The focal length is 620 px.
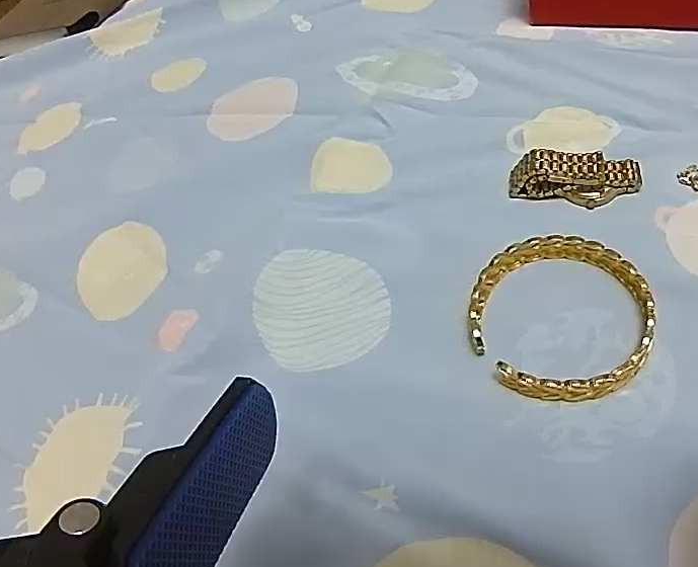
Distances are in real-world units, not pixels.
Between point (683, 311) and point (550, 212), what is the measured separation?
0.061 meters

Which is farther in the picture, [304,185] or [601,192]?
[304,185]

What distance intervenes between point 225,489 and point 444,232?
140 millimetres

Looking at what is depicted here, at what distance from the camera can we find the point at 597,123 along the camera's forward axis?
234 millimetres

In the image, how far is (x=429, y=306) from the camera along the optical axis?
20.3 centimetres

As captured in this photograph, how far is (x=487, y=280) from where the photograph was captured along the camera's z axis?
0.203m

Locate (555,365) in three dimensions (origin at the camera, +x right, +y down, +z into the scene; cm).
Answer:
(6.0, 2.5, 17.7)

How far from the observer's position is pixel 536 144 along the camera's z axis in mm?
235

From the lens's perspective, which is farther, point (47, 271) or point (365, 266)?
point (47, 271)

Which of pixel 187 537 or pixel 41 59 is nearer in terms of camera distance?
pixel 187 537

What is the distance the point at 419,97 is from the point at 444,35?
0.053 metres

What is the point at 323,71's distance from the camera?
0.303 m

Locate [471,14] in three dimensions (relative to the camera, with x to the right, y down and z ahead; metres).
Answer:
(0.060, -0.142, 0.307)

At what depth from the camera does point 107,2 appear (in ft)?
1.424

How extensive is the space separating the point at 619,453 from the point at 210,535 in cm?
11.2

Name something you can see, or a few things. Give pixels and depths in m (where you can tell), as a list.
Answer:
- open gold cuff bracelet (564,317)
- planet-print cloth (344,500): 0.171 m
- table (122,187): 0.290 m
- folded gold link band (572,174)

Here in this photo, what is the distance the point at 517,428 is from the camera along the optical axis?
169mm

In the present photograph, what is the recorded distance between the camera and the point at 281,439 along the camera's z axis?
0.617ft
